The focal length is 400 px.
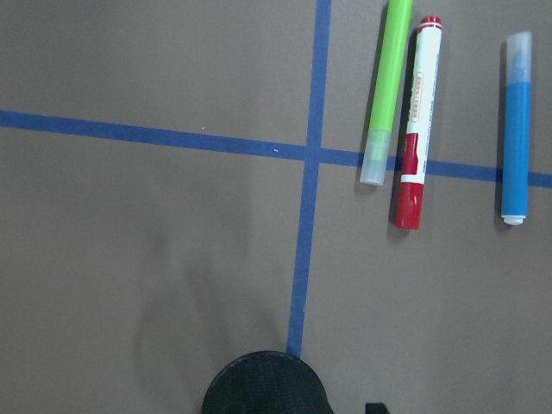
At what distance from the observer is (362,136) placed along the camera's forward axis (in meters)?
0.275

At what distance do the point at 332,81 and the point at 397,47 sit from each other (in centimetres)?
4.8

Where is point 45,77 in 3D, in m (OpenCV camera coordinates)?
(-0.146, -0.083, 0.252)

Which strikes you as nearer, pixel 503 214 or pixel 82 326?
pixel 82 326

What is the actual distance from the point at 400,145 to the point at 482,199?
0.071 metres

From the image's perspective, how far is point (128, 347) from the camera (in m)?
0.254

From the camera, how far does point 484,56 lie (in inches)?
11.25

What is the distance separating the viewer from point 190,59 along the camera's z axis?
26.2 cm

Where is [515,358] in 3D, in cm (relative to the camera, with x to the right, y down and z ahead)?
(17.0, 10.7, 28.4)

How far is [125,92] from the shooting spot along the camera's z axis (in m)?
0.257

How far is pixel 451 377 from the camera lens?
0.278 meters

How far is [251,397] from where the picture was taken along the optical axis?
0.229m

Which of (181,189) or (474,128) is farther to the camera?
(474,128)

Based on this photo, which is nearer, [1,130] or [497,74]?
[1,130]

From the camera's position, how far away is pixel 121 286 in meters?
0.255

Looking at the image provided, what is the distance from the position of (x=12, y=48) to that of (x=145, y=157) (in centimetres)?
10.6

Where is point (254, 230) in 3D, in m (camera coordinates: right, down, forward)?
(-0.015, 0.015, 0.265)

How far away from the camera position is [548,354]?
287 mm

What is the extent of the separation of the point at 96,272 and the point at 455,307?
0.242m

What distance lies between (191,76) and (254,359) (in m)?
0.188

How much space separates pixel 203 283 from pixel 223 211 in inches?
1.91
